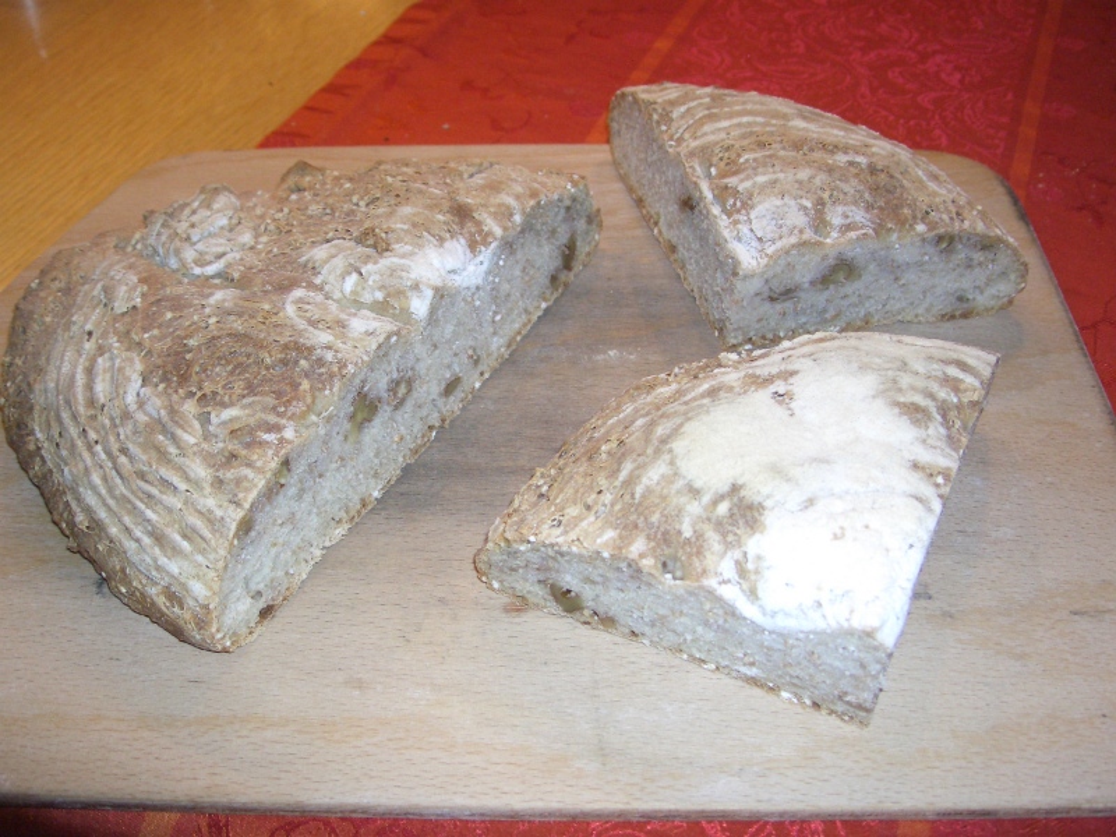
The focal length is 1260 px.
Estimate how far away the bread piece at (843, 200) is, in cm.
50.8
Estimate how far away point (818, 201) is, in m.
0.484
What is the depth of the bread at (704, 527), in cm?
40.6
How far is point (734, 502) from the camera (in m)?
0.384
